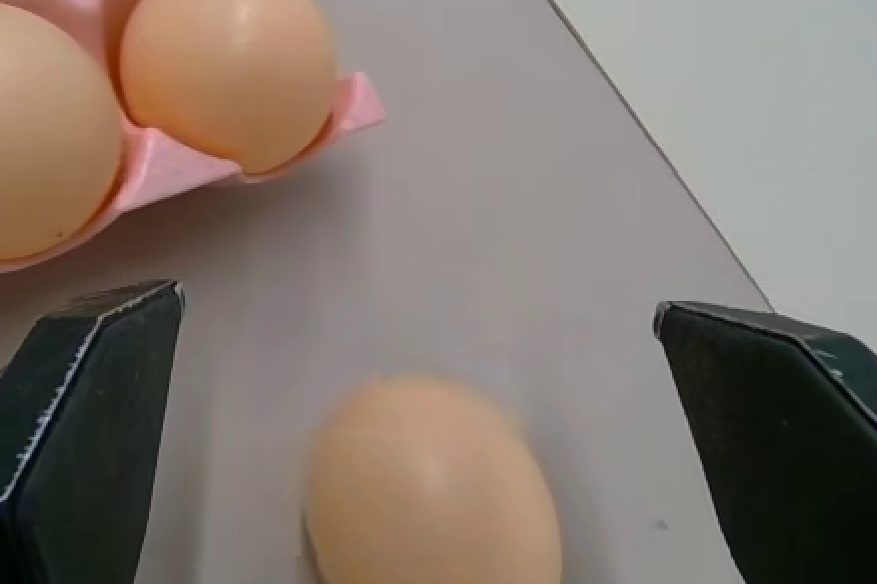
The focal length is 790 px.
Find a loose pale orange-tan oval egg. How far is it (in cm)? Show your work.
Location: (433, 511)
Endpoints: (314, 555), (547, 486)
Span in pixels = sqrt((547 - 314)^2 + (555 - 486)^2) = 243 px
True span ≈ 4.0 cm
Depth = focal length * true span / span in pixels = 790 * 4.0 / 243 = 13.0 cm
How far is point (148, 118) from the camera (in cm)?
14.0
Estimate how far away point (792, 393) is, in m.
0.07
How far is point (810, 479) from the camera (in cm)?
7.1
